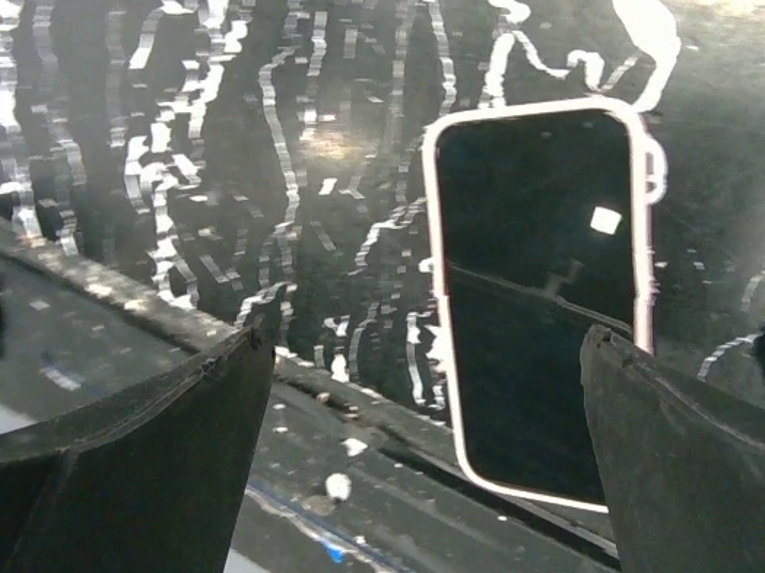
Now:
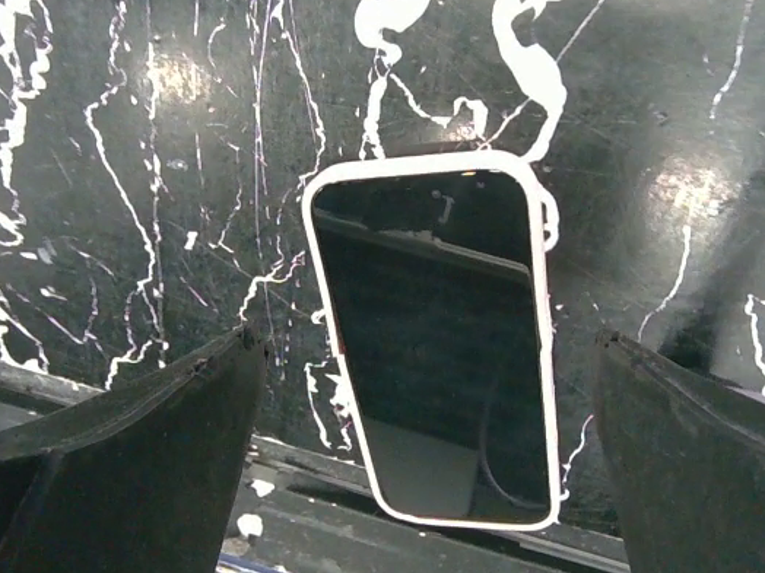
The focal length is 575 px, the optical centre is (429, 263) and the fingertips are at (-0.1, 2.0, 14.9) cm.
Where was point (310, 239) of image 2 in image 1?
[427, 186]
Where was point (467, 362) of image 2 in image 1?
[565, 311]
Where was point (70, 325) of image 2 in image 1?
[221, 264]
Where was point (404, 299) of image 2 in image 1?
[507, 241]
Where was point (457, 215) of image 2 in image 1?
[564, 155]
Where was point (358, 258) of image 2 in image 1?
[468, 198]
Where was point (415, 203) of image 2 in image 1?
[525, 144]
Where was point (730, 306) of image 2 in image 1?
out of view
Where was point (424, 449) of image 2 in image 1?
[514, 409]
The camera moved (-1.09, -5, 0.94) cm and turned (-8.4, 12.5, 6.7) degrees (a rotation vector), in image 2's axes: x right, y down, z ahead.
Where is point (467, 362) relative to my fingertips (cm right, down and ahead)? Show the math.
Match in image 1: (565, 311)
Lens distortion: small
Without the rotation = (565, 311) rotated by (8.4, -12.5, -6.7) degrees = (437, 218)
Disparity in y = 218 − 362 = -144 px
Pixels from centre = 218 − 263 = -45 px
Depth = (focal length × move down − pixels from centre × move ahead) / disparity = (575 × (-5) − (-45) × 0.94) / (-144) = (-2875 − (-42.3)) / (-144) = -2832.7 / (-144) = 19.7 cm
Right of the camera = (x − centre x) × depth / focal length = (467 − 429) × 19.7 / 575 = 1.3 cm
Down from the camera = (y − centre y) × depth / focal length = (362 − 263) × 19.7 / 575 = 3.4 cm
From the fingertips = (right, down, depth) − fingertips = (1.3, 3.4, 19.7) − (-0.1, 2.0, 14.9) = (1.4, 1.4, 4.8) cm
Between the fingers? no
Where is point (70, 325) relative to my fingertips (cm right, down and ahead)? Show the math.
Match in image 1: (221, 264)
Lens distortion: small
Without the rotation = (221, 264) rotated by (8.4, -12.5, -6.7) degrees = (59, 210)
Disparity in y = 210 − 325 = -115 px
Pixels from centre = 210 − 263 = -53 px
Depth = (focal length × move down − pixels from centre × move ahead) / disparity = (575 × (-5) − (-53) × 0.94) / (-115) = (-2875 − (-49.82)) / (-115) = -2825.18 / (-115) = 24.6 cm
Right of the camera ≈ -15.6 cm
Down from the camera ≈ 2.7 cm
From the fingertips = (right, down, depth) − fingertips = (-15.6, 2.7, 24.6) − (-0.1, 2.0, 14.9) = (-15.5, 0.7, 9.7) cm
Between the fingers? no
